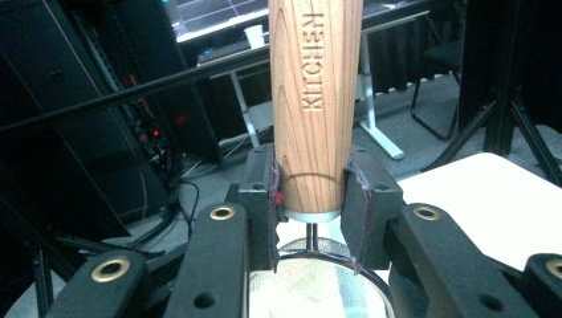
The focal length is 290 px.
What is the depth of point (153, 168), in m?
1.530
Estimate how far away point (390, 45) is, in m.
2.113
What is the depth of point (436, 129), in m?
1.762
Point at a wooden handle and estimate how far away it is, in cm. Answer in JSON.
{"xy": [314, 25], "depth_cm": 7.9}
